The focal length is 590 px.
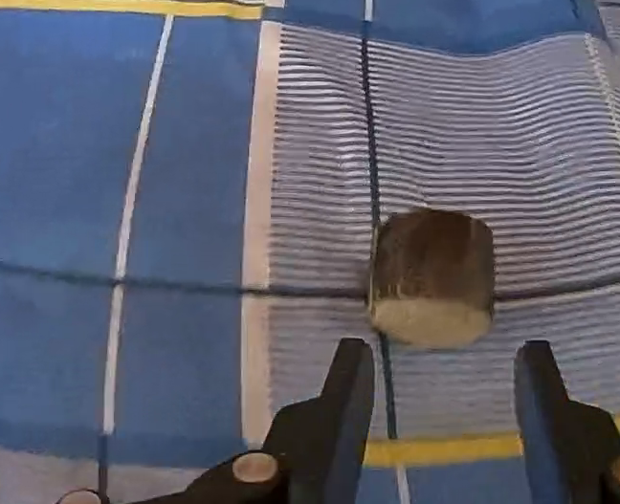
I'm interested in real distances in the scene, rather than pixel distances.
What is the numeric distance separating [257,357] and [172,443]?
3.4 cm

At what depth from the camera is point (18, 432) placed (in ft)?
0.460

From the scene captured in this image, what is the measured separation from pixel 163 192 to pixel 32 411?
0.253 ft

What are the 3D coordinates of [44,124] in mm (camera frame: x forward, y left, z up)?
(181, 91, 40)

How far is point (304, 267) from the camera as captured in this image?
0.577 ft

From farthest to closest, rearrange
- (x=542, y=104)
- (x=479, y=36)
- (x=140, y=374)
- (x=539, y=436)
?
1. (x=479, y=36)
2. (x=542, y=104)
3. (x=140, y=374)
4. (x=539, y=436)

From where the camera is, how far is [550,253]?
7.18 inches

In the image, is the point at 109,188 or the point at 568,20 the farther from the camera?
the point at 568,20

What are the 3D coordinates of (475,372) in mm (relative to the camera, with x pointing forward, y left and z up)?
(167, -48, -36)

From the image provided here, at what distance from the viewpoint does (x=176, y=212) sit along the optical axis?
177 millimetres

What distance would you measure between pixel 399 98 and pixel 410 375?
10.2cm

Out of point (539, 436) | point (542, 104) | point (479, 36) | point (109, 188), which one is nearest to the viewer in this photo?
point (539, 436)

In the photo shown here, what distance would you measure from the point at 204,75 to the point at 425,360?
0.122 metres

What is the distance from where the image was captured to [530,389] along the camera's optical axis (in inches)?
4.07

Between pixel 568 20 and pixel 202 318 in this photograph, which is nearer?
pixel 202 318

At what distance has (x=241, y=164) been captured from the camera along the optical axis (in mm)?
188

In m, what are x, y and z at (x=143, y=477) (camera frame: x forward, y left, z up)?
(0.142, 0.046, -0.058)

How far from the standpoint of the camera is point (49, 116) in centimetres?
18.3

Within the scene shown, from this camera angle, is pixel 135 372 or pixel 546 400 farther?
pixel 135 372

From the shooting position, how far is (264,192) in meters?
0.185

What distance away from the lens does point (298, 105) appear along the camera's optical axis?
20.1cm

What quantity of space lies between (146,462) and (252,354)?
4.2 centimetres

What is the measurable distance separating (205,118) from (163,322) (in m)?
0.071
